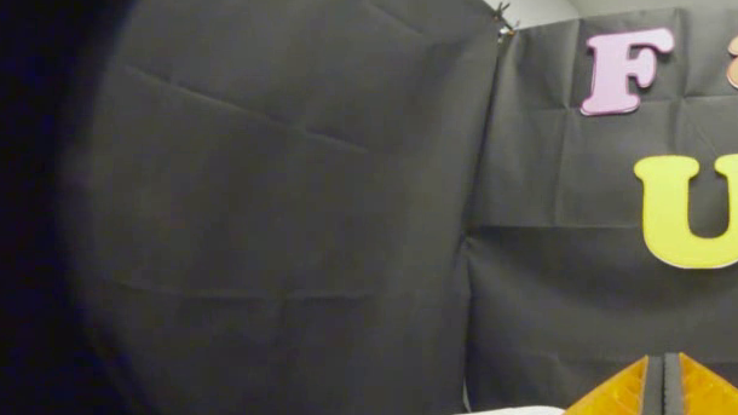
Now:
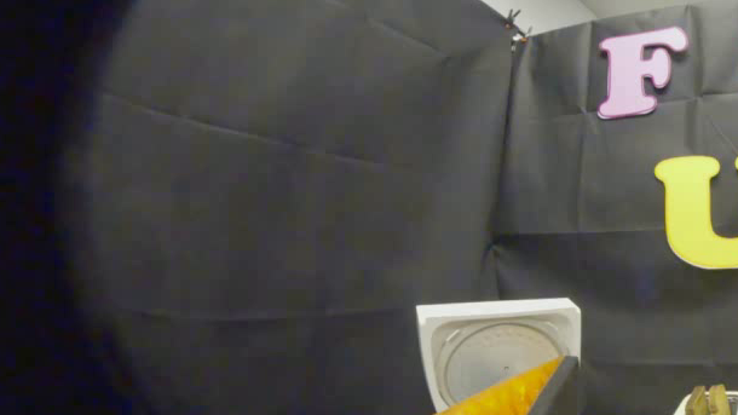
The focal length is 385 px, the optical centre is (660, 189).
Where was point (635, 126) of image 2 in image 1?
[617, 124]
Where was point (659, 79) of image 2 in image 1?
[644, 78]
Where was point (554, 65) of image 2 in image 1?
[540, 60]
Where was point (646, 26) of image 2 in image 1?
[634, 25]
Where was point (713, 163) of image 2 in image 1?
[692, 164]
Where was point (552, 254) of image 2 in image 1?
[526, 248]
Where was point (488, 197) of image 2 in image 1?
[465, 188]
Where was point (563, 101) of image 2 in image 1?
[546, 95]
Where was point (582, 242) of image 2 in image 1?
[557, 237]
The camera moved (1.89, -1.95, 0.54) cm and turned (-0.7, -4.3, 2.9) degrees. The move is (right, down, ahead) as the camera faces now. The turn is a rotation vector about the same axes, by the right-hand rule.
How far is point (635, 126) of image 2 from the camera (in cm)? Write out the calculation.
Same point in image 1: (617, 124)
Lens distortion: too large to triangulate
Depth by eye ~ 112.1 cm
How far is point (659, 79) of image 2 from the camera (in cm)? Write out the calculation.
Same point in image 1: (644, 78)
Lens distortion: too large to triangulate
Depth by eye ~ 116.1 cm
